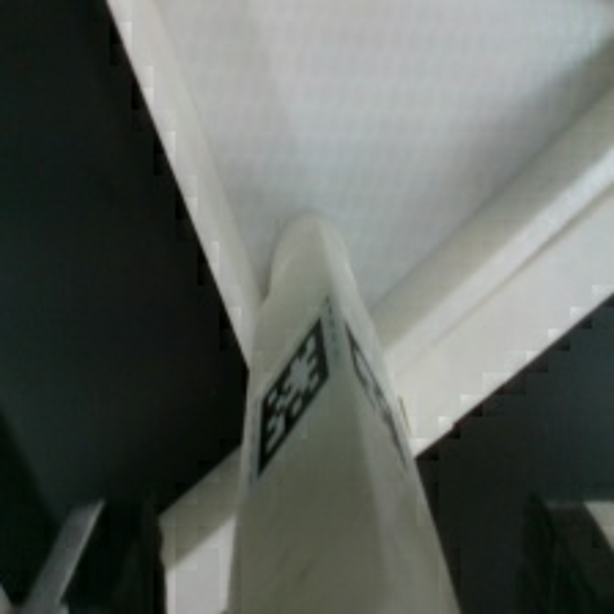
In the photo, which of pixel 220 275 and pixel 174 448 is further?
pixel 174 448

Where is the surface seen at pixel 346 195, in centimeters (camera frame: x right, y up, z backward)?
(1.4, 2.4, -17.5)

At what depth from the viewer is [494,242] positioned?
159 millimetres

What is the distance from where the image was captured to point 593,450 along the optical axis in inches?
8.08

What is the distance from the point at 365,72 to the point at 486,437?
0.11 m

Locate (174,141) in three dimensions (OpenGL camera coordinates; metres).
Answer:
(-0.045, 0.029, -0.141)

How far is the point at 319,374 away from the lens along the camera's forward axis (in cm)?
9.5

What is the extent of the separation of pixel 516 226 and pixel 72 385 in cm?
18.3

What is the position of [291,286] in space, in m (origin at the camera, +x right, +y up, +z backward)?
(-0.006, 0.003, -0.139)

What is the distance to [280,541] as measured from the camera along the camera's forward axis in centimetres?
7.4

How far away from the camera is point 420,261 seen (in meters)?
0.18

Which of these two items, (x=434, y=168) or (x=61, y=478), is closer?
(x=434, y=168)

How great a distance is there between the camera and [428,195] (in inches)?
6.95

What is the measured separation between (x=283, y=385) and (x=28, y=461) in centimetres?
15.1

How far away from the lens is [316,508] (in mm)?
72

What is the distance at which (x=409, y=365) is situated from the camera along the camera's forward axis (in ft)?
0.53

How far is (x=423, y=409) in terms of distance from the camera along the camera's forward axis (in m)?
0.17

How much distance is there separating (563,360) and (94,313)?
8.03 inches

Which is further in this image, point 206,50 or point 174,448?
point 174,448

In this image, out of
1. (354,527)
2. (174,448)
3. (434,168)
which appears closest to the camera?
(354,527)

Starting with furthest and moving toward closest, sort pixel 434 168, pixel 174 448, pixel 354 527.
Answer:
pixel 174 448 > pixel 434 168 > pixel 354 527

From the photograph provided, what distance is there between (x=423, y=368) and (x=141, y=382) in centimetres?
11.9
